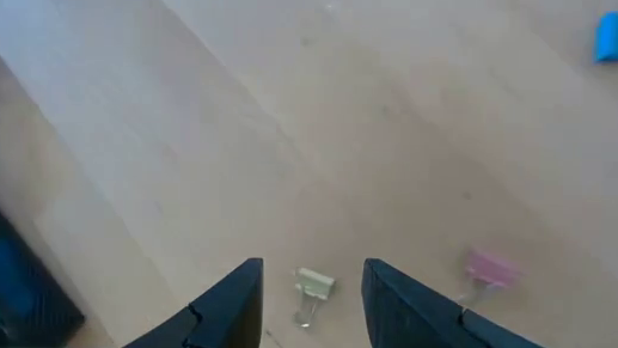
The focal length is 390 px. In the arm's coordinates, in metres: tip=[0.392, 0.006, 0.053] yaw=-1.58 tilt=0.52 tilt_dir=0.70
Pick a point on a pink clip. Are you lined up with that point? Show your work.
Pink clip: pixel (488, 270)
Spot straight below the gripper: (351, 259)
Error right in the picture ≈ 0.052 m
Error up in the picture ≈ -0.004 m
Picture right, in the arm's axes = (cos(yaw), sin(yaw)) = (cos(-1.58), sin(-1.58)) = (-0.009, -1.000)
Picture up, in the arm's axes = (-sin(yaw), cos(yaw)) = (1.000, -0.009)
Move = error right × picture right + error up × picture up = 0.052 × (-0.009, -1.000) + (-0.004) × (1.000, -0.009) = (-0.004, -0.052) m
Target = tip + move = (0.392, 0.006) + (-0.004, -0.052) = (0.388, -0.046) m
Distance to move = √((-0.004)² + (-0.052)²) = 0.052 m
Lined up (within 0.02 m)? 0.052 ≥ 0.02, so no
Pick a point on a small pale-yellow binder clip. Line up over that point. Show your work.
Small pale-yellow binder clip: pixel (311, 286)
Spot straight below the gripper: (351, 259)
Error right in the picture ≈ -0.017 m
Error up in the picture ≈ -0.012 m
Picture right, in the arm's axes = (cos(yaw), sin(yaw)) = (cos(-1.58), sin(-1.58)) = (-0.009, -1.000)
Picture up, in the arm's axes = (-sin(yaw), cos(yaw)) = (1.000, -0.009)
Move = error right × picture right + error up × picture up = -0.017 × (-0.009, -1.000) + (-0.012) × (1.000, -0.009) = (-0.012, 0.017) m
Target = tip + move = (0.392, 0.006) + (-0.012, 0.017) = (0.380, 0.023) m
Distance to move = √((-0.012)² + 0.017²) = 0.021 m
Lined up already (within 0.02 m)? 0.021 ≥ 0.02, so no
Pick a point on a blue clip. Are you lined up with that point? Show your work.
Blue clip: pixel (615, 37)
Spot straight below the gripper: (351, 259)
Error right in the picture ≈ 0.092 m
Error up in the picture ≈ 0.078 m
Picture right, in the arm's axes = (cos(yaw), sin(yaw)) = (cos(-1.58), sin(-1.58)) = (-0.009, -1.000)
Picture up, in the arm's axes = (-sin(yaw), cos(yaw)) = (1.000, -0.009)
Move = error right × picture right + error up × picture up = 0.092 × (-0.009, -1.000) + 0.078 × (1.000, -0.009) = (0.077, -0.093) m
Target = tip + move = (0.392, 0.006) + (0.077, -0.093) = (0.469, -0.087) m
Distance to move = √(0.077² + (-0.093)²) = 0.121 m
Lined up (within 0.02 m)? 0.121 ≥ 0.02, so no
